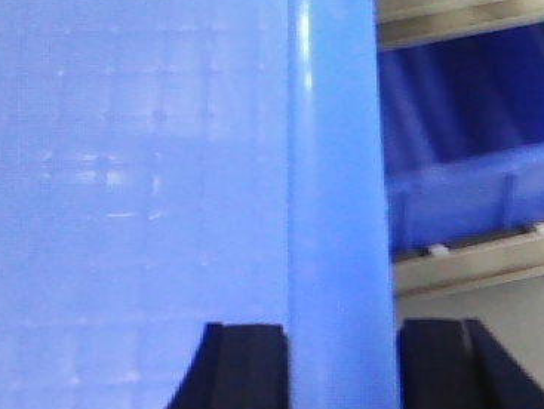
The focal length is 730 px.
whats closer to the camera the point at 104,57 or the point at 504,224
point at 104,57
Depth of the point at 525,98 from the viewer? Use millimeters.
973
Is the point at 191,114 nearer than 600 mm to the camera or not?
Yes.
Estimate how far from the lens the point at 328,200 is. Use millimeters.
112
In this picture, how far from the camera is the point at 165,100? Use millimeters.
299
